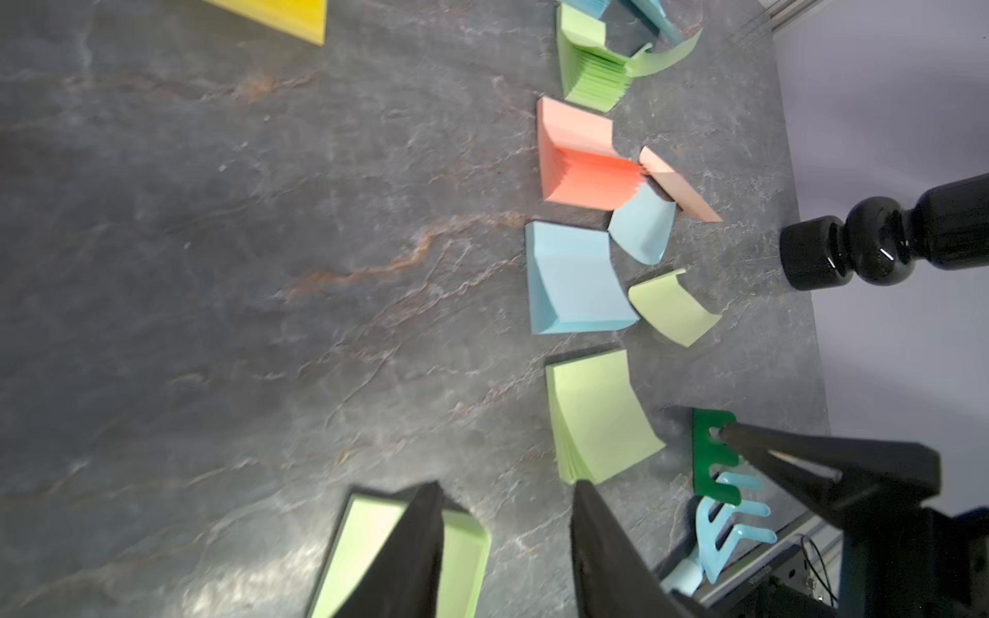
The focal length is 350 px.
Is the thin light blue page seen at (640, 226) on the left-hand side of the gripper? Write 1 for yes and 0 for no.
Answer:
0
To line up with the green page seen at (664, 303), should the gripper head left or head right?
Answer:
right
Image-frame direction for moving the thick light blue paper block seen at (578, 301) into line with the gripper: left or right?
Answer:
left
